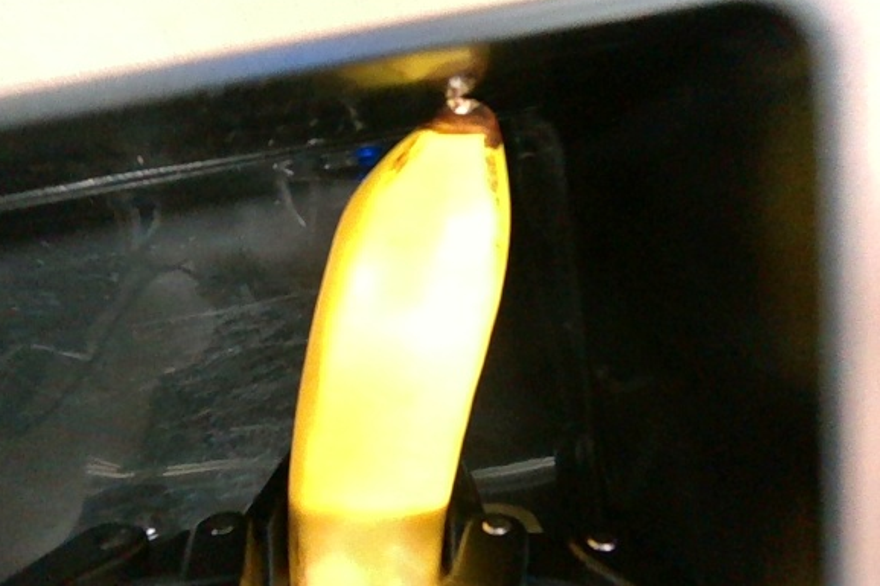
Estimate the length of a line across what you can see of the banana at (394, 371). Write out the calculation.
True size: about 3.1 cm
Endpoints: (306, 353), (475, 388)
Size in the image = sqrt((475 - 306)^2 + (388 - 353)^2) = 173 px
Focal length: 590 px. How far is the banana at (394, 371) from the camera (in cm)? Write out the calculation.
Distance = focal length * true size / size in the image = 590 * 3.1 / 173 = 10.6 cm
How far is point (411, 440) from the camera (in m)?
0.107
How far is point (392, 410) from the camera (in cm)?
10.5
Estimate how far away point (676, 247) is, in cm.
13.8
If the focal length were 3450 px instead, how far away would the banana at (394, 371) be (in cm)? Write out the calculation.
Distance = focal length * true size / size in the image = 3450 * 3.1 / 173 = 61.8 cm
